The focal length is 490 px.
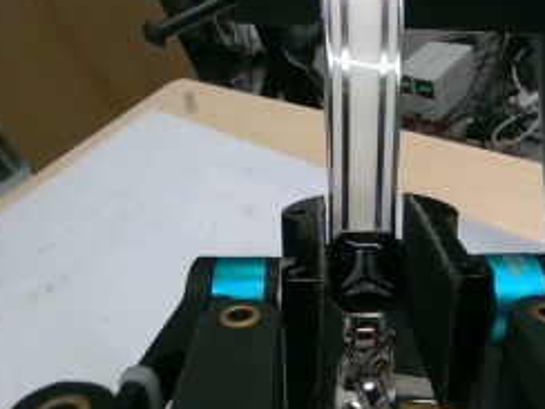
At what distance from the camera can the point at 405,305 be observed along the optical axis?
99 millimetres

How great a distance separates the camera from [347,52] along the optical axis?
0.091m

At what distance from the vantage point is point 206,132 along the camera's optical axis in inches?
20.20

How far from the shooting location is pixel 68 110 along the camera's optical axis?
184.7 cm

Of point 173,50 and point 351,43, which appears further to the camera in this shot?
point 173,50

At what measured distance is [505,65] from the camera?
1.422 m

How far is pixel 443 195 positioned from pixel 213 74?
182.8cm

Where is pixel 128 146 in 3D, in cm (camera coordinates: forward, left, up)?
(55.8, 15.9, 6.4)

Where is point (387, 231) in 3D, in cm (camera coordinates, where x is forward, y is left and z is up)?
(10.1, -2.4, -0.6)

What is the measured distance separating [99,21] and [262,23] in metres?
1.806

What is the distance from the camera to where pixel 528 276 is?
0.075m

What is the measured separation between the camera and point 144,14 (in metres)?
1.841

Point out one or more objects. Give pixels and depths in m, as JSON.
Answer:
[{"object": "black clasp", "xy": [362, 273], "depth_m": 0.096}, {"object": "white strap", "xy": [360, 88], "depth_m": 0.092}]

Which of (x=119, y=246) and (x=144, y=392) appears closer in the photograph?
(x=144, y=392)

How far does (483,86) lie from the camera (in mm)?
1485

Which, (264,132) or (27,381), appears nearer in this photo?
(27,381)

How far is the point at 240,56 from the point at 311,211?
196.0 cm

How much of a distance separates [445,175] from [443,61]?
121.8cm
